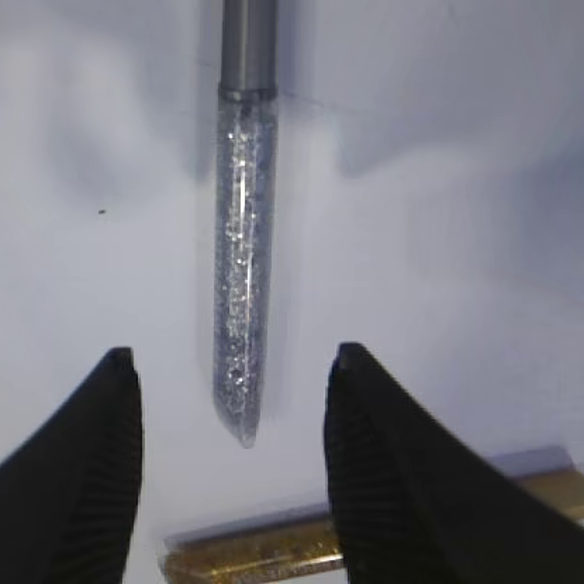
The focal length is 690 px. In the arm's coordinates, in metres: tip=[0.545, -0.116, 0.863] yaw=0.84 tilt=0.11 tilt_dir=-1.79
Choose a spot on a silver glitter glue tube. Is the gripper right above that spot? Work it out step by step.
Silver glitter glue tube: at (242, 234)
Where the gripper would land: (246, 220)
Offset right in the picture: about -0.001 m
Offset up in the picture: about -0.003 m
Picture right, in the arm's axes = (cos(yaw), sin(yaw)) = (cos(0.84), sin(0.84)) = (0.667, 0.745)
Picture up, in the arm's axes = (-sin(yaw), cos(yaw)) = (-0.745, 0.667)
Move = offset right * picture right + offset up * picture up = -0.001 * (0.667, 0.745) + (-0.003) * (-0.745, 0.667) = (0.002, -0.003) m
New position = tip + move = (0.545, -0.116) + (0.002, -0.003) = (0.547, -0.119) m
Distance to move = sqrt(0.002^2 + (-0.003)^2) = 0.004 m
Lined up (within 0.02 m)? 0.004 < 0.02, so yes
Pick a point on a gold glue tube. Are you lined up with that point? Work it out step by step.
Gold glue tube: at (287, 550)
Where the gripper would land: (246, 220)
Offset right in the picture: about 0.014 m
Offset up in the picture: about -0.108 m
Picture right, in the arm's axes = (cos(yaw), sin(yaw)) = (cos(0.84), sin(0.84)) = (0.667, 0.745)
Picture up, in the arm's axes = (-sin(yaw), cos(yaw)) = (-0.745, 0.667)
Move = offset right * picture right + offset up * picture up = 0.014 * (0.667, 0.745) + (-0.108) * (-0.745, 0.667) = (0.090, -0.062) m
New position = tip + move = (0.545, -0.116) + (0.090, -0.062) = (0.635, -0.178) m
Distance to move = sqrt(0.090^2 + (-0.062)^2) = 0.109 m
Lined up (within 0.02 m)? 0.109 >= 0.02, so no
